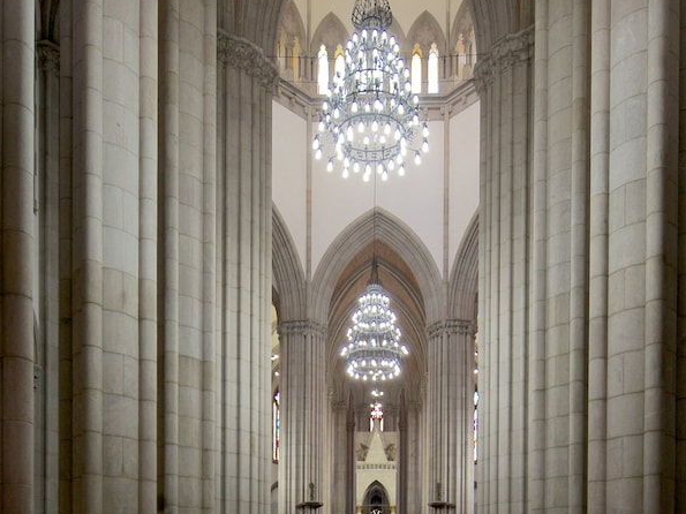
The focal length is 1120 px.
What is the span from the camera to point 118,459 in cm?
1541

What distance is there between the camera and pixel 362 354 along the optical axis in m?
44.0

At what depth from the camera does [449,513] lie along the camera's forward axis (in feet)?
148

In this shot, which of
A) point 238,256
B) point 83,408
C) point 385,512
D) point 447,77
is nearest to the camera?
point 83,408

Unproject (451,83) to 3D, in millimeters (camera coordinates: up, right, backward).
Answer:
(6965, 4355, -45036)

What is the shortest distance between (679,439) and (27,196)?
9.71m

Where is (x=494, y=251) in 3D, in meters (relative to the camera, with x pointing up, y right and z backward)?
(0.13, 3.88, -28.71)

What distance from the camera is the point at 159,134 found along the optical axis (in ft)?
65.6

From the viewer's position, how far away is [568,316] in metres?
19.6

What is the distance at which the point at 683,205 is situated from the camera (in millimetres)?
15785

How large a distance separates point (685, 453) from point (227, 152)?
51.0 feet

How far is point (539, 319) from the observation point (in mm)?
21927

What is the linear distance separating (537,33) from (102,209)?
1058 centimetres

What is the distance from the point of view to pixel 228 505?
2572cm

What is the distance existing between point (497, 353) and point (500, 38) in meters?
8.24

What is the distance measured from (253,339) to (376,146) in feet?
36.6

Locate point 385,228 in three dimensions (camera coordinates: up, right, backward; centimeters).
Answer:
(118, 179, -4688)

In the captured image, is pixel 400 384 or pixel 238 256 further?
pixel 400 384

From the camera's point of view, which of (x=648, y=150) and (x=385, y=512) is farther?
(x=385, y=512)

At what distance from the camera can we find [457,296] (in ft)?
152

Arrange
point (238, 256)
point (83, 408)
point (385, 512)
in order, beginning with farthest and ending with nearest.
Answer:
point (385, 512) → point (238, 256) → point (83, 408)

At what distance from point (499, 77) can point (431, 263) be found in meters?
17.8

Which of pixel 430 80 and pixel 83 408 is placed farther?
pixel 430 80
